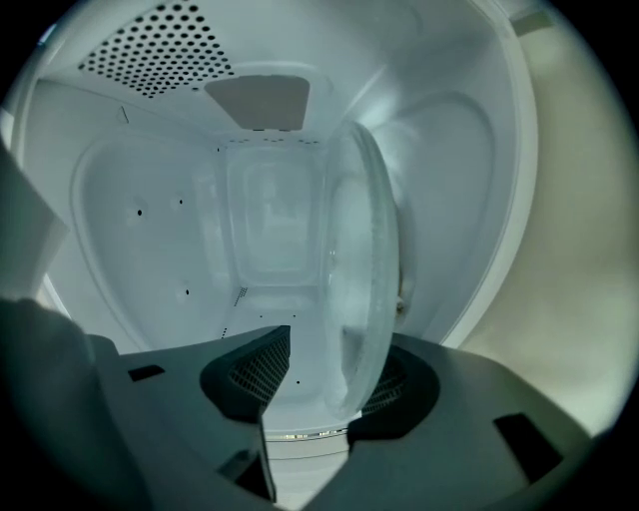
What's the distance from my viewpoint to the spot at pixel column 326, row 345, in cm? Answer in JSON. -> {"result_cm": 22.0}
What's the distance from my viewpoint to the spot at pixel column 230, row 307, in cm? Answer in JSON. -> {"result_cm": 25.5}
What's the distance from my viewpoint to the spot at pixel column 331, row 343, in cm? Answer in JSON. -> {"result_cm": 21.2}
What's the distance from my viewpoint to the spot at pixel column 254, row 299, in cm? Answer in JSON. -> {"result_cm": 29.8}
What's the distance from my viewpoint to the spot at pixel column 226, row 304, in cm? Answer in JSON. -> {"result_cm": 24.9}
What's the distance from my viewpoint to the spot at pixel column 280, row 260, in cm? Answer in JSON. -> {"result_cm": 30.4}
